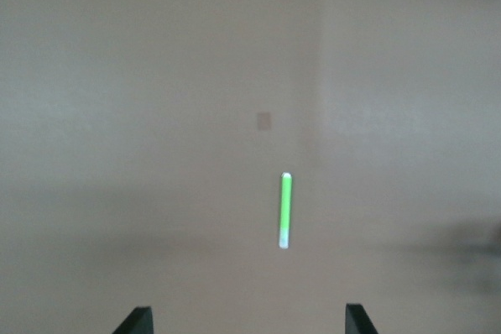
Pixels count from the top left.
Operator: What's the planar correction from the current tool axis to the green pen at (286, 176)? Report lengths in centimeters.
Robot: 3.6 centimeters to the right, then 4.7 centimeters up
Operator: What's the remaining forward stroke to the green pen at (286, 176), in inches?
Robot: roughly 16.2 inches
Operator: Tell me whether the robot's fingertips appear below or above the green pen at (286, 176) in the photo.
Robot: below
